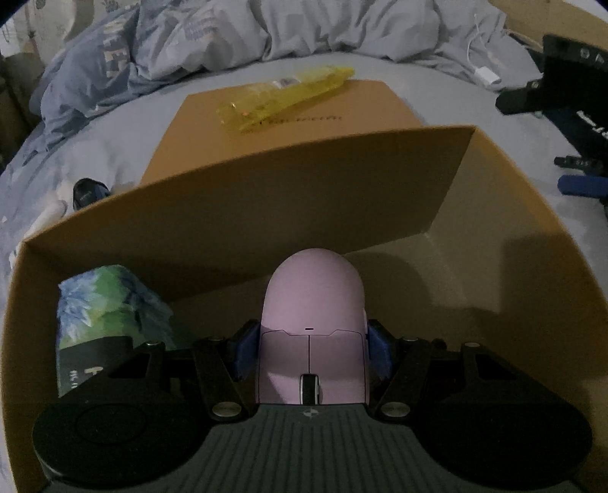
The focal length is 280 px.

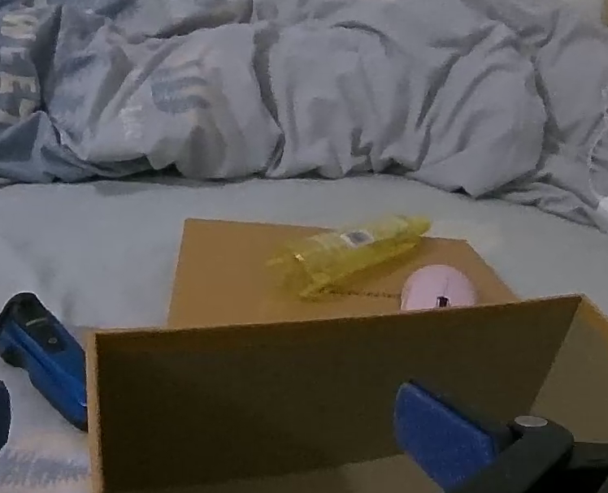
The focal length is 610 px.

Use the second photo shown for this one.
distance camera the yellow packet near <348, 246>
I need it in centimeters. 48 cm
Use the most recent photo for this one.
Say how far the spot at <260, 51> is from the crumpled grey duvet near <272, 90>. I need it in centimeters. 8 cm
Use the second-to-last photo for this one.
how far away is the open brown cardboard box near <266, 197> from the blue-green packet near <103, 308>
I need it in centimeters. 10 cm
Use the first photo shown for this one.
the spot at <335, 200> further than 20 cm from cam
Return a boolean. false
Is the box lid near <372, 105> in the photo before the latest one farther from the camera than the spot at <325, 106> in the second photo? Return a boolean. false
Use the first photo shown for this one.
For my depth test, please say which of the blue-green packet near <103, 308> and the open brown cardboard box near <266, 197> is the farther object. the open brown cardboard box
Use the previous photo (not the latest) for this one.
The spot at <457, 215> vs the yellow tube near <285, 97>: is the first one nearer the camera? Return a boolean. true
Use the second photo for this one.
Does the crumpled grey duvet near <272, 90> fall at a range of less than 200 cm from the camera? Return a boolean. true
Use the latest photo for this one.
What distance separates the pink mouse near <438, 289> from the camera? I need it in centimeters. 43 cm
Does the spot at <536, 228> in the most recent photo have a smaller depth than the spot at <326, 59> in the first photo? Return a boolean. false
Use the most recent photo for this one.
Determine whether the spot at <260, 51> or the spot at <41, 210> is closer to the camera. the spot at <41, 210>
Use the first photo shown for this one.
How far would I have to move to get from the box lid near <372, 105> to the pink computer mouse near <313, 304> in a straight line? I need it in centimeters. 27 cm
